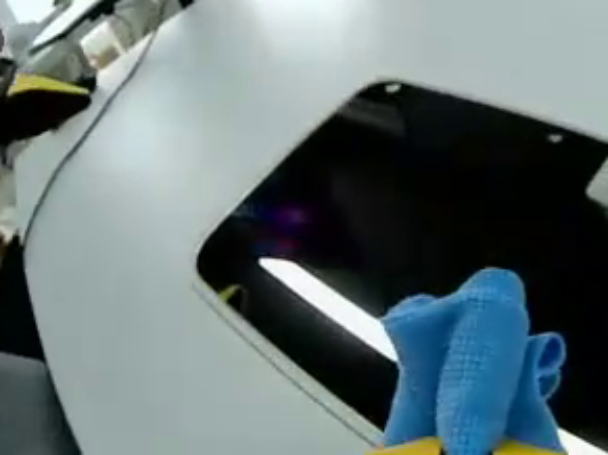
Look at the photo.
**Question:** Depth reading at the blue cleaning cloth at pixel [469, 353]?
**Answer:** 0.100 m

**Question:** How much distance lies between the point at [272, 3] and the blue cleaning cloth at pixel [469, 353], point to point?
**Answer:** 0.495 m

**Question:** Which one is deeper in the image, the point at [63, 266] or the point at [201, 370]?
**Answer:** the point at [63, 266]

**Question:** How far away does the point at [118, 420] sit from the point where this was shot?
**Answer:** 0.189 m

